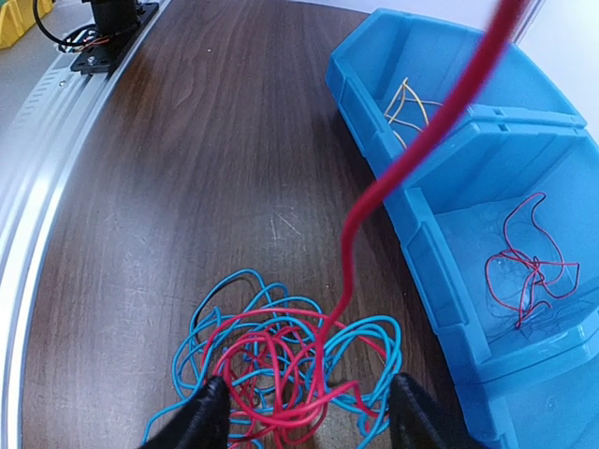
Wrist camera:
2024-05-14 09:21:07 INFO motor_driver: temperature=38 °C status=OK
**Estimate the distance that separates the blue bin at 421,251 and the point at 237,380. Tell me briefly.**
Estimated: 151 mm.

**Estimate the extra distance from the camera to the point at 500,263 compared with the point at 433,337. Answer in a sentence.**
The gap is 41 mm.

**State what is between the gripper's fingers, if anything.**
Red cable is between the gripper's fingers, bunched together with blue cable.

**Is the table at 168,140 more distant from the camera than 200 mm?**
Yes

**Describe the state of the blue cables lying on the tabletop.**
Loosely tangled

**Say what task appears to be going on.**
Tangled cables seem to be getting sorted by color into bins.

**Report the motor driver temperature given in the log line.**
38 °C

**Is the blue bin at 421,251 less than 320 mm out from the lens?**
Yes

